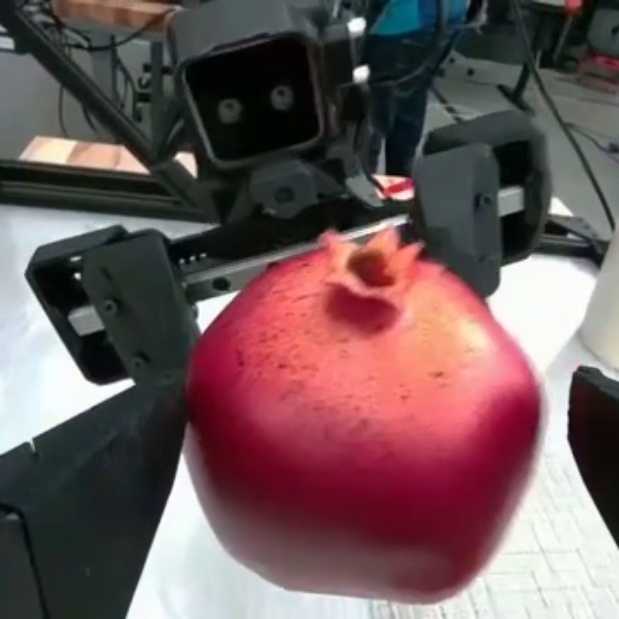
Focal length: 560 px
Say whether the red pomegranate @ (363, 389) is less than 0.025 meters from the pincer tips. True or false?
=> true
